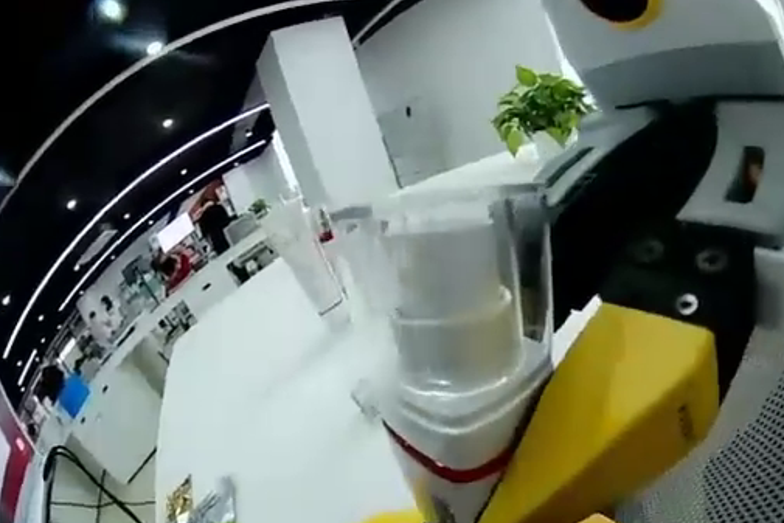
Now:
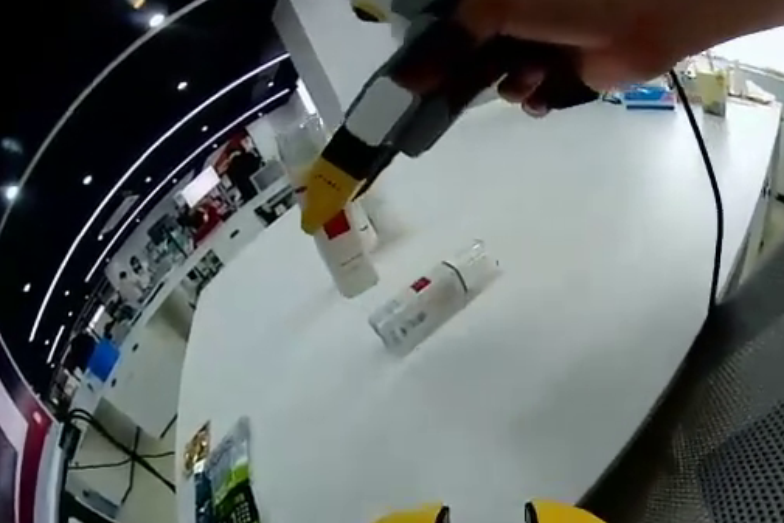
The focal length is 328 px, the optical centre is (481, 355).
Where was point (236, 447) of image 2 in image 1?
[222, 504]
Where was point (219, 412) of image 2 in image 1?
[200, 466]
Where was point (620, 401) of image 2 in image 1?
hidden
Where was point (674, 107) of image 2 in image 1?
hidden
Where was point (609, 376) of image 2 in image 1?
hidden
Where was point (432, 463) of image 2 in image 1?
hidden
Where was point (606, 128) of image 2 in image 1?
hidden
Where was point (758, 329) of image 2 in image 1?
hidden
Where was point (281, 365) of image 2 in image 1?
[263, 428]
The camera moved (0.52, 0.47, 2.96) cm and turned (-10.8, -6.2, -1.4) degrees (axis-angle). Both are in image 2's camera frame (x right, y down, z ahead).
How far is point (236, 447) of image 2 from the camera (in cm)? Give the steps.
Match in image 1: (222, 504)
Lens distortion: too large to triangulate
Depth ≈ 25.5 cm
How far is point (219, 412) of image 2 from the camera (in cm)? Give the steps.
Match in image 1: (200, 466)
Lens distortion: too large to triangulate
Depth ≈ 30.6 cm
